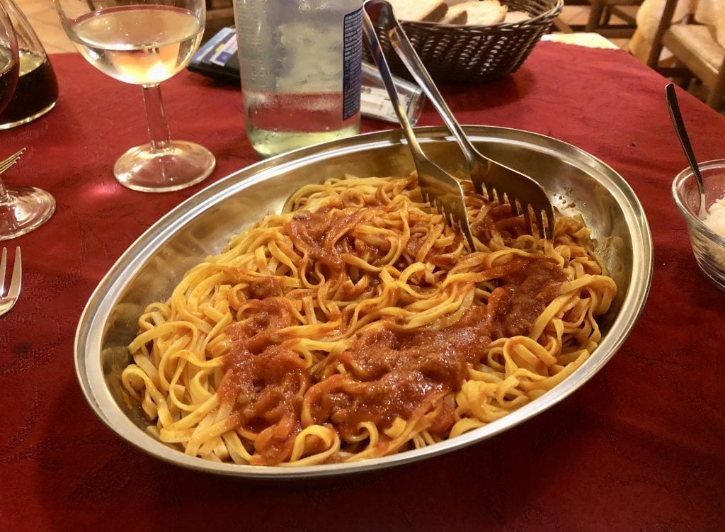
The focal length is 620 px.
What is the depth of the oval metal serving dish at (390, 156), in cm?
37.9
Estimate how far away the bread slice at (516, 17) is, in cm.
65.1
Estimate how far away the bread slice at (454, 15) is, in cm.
62.7
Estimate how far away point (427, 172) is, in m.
0.420
